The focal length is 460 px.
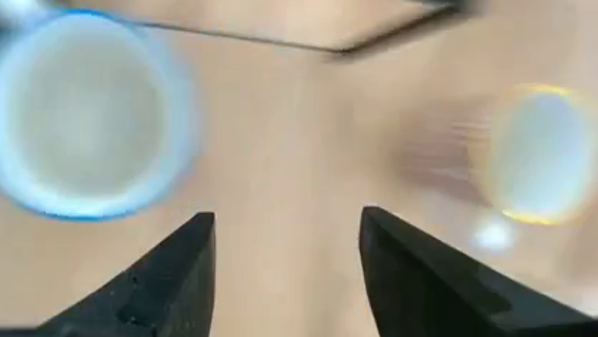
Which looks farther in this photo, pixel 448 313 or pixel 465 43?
pixel 465 43

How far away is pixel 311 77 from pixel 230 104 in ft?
0.242

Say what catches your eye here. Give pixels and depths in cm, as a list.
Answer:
- blurred blue-rimmed mug (80, 112): 17.4 cm
- yellow-rimmed mug (541, 154): 32.9 cm

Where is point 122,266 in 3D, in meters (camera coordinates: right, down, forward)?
(-0.120, 0.066, 0.302)

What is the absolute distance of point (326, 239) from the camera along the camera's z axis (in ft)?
1.213

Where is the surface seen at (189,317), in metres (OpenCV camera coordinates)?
(-0.018, 0.025, 0.075)

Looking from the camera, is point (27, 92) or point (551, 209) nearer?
point (27, 92)

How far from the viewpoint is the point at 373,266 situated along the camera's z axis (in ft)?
0.323

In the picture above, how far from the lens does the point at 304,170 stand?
36.1 centimetres

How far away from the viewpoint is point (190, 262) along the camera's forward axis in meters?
0.077

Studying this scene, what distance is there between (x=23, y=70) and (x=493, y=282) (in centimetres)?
17.0

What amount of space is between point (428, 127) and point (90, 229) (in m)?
0.266

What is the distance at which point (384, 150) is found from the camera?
0.384 meters

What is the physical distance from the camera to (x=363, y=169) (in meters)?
0.378

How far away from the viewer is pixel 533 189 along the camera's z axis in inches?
12.67

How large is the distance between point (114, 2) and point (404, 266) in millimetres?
299

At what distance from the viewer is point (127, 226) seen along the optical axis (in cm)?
30.5
